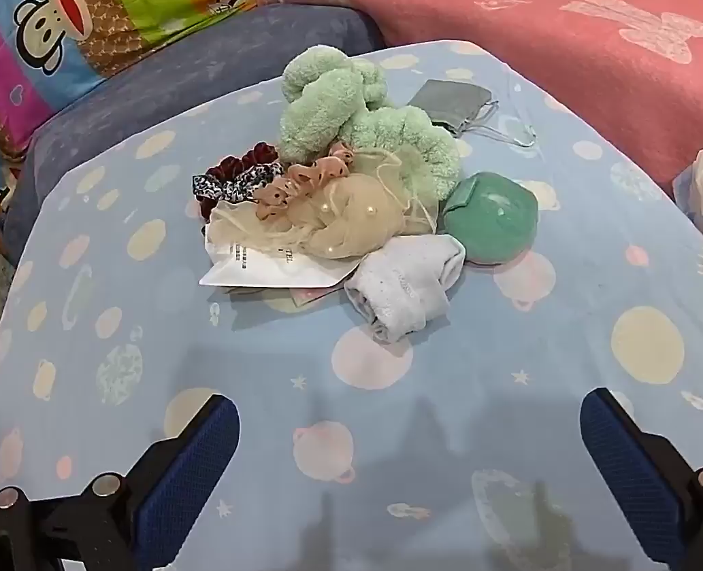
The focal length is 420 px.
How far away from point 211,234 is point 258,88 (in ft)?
1.16

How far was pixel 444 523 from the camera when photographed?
0.18 metres

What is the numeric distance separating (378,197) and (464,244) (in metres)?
0.07

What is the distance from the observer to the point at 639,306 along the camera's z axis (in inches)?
8.83

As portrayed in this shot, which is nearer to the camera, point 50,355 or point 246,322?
point 246,322

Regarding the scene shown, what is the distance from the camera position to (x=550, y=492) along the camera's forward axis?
17.8 cm

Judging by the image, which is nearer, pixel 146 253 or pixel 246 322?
pixel 246 322

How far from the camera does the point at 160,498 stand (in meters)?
0.07

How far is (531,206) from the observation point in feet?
0.86

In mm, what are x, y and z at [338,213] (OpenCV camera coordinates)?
(-8, -40, 235)

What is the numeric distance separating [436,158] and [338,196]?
0.08 metres

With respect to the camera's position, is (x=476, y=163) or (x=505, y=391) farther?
(x=476, y=163)

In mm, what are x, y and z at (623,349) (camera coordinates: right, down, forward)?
(162, 40, 212)

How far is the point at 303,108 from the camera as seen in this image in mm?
253

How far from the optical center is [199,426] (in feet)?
0.31

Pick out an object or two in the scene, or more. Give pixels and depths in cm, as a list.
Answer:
- blue spotted cloth [405, 442]: 21.3 cm
- white sock [405, 289]: 22.7 cm
- grey pouch [453, 106]: 36.6 cm
- fluffy mint towel [365, 116]: 26.6 cm
- beige tulle scrunchie [351, 221]: 23.3 cm
- teal round pouch [494, 225]: 25.1 cm

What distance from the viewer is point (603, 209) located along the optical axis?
277mm
